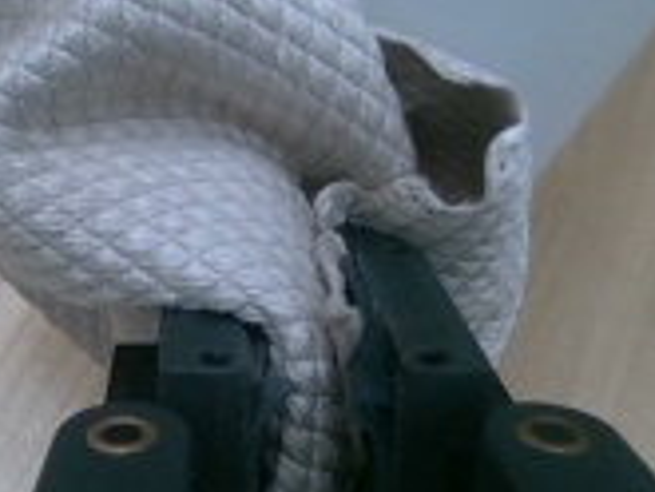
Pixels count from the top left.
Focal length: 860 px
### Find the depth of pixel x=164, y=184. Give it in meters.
0.085 m or so.

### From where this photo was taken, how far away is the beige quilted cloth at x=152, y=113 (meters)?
The camera is 0.085 m from the beige quilted cloth at x=152, y=113.

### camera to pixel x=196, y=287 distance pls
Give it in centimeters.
Approximately 8.5 cm.

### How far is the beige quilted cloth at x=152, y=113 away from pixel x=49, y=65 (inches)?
That's roughly 0.5 in.

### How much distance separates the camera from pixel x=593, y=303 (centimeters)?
About 19.8 cm from the camera.

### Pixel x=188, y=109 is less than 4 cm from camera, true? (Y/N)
N.

